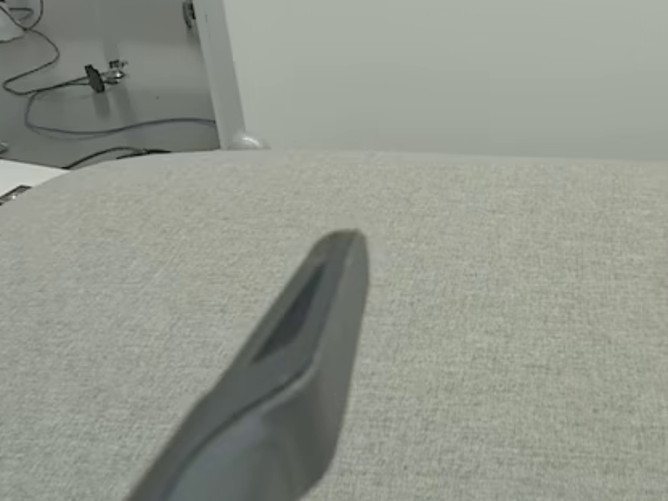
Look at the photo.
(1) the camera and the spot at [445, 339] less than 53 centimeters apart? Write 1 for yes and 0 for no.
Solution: 1
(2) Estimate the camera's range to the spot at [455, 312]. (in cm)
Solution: Roughly 33.3 centimeters from the viewpoint.
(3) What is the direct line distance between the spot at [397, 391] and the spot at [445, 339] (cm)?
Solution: Straight line: 3.3 centimeters.
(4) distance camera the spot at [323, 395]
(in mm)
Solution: It's 85 millimeters away.
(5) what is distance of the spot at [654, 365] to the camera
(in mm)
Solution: Estimated at 288 millimeters.
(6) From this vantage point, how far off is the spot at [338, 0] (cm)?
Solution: About 69.5 centimeters from the camera.
